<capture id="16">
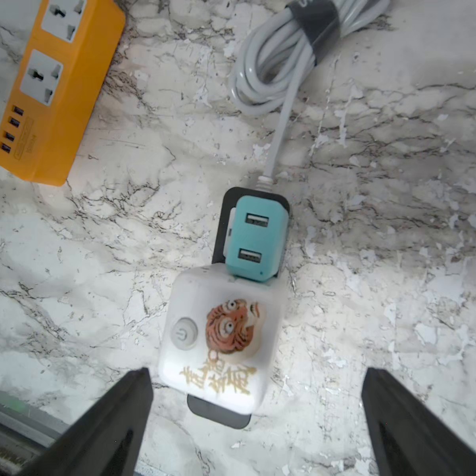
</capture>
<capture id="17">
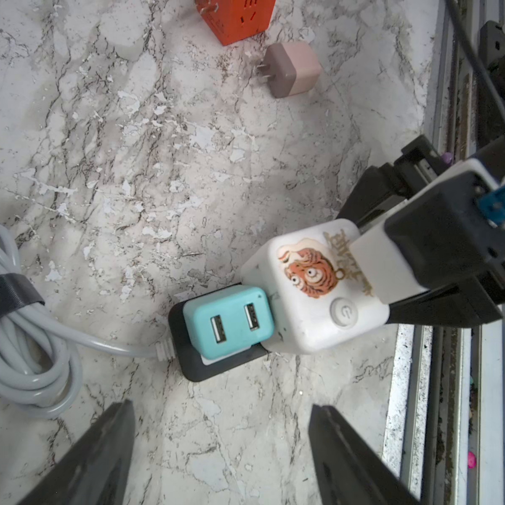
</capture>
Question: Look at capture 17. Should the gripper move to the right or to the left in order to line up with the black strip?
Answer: left

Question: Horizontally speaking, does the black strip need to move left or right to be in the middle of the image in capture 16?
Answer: left

